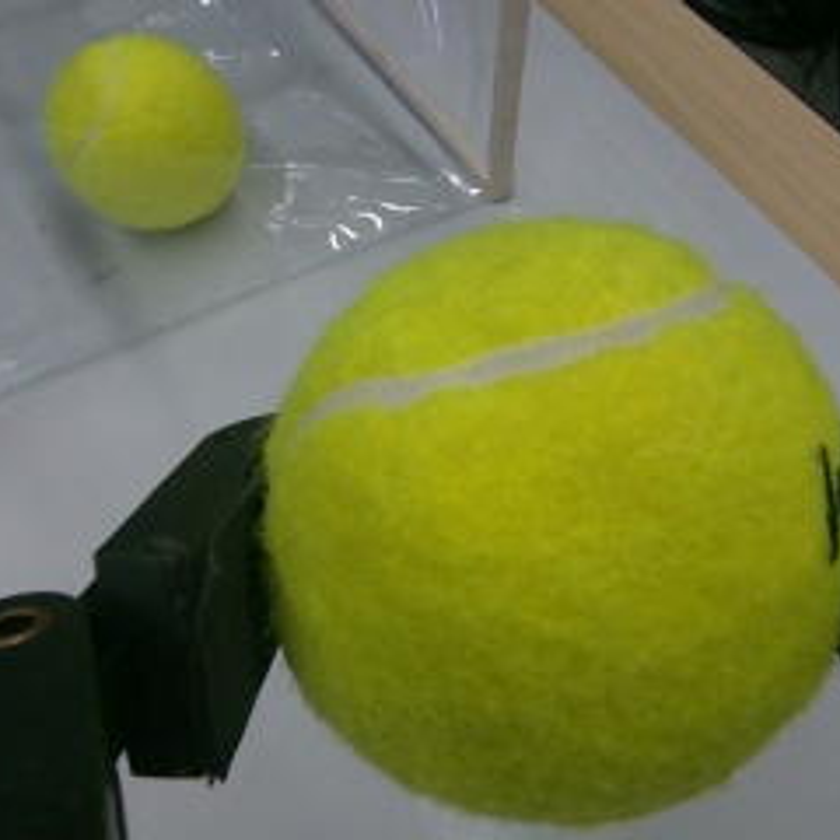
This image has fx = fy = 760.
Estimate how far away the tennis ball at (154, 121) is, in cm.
26.3
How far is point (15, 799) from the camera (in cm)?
4.8
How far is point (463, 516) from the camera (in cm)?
6.5
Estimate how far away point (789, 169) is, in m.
0.369
